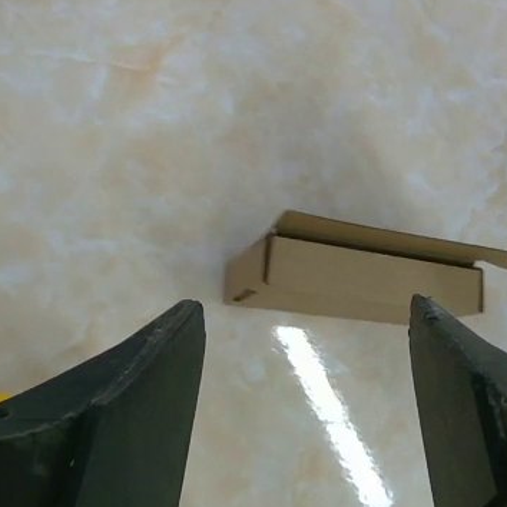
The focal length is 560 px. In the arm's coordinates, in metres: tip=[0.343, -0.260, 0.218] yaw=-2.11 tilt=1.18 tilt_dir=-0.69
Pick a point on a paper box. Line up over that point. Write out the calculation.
Paper box: at (373, 275)
Where the gripper would land: (190, 361)
Error right in the picture ≈ 0.081 m
Error up in the picture ≈ 0.040 m
Picture right, in the arm's axes = (cos(yaw), sin(yaw)) = (cos(-2.11), sin(-2.11)) = (-0.513, -0.858)
Picture up, in the arm's axes = (-sin(yaw), cos(yaw)) = (0.858, -0.513)
Move = error right · picture right + error up · picture up = 0.081 · (-0.513, -0.858) + 0.040 · (0.858, -0.513) = (-0.007, -0.090) m
New position = tip + move = (0.343, -0.260) + (-0.007, -0.090) = (0.336, -0.350) m
Length of the move = √((-0.007)² + (-0.090)²) = 0.090 m
Lined up to begin with (within 0.02 m)? 0.090 ≥ 0.02, so no
